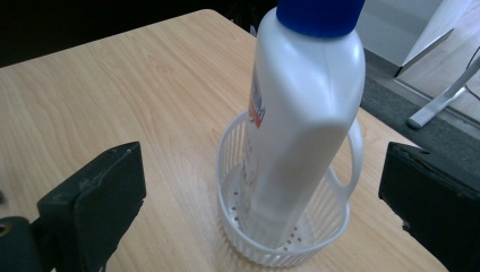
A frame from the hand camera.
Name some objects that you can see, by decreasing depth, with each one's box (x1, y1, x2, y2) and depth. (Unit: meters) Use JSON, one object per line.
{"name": "grey metal furniture leg", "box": [408, 58, 480, 129], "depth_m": 1.155}
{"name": "white plastic basket", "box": [216, 112, 362, 267], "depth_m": 0.212}
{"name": "white plastic bottle", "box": [239, 0, 365, 248], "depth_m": 0.102}

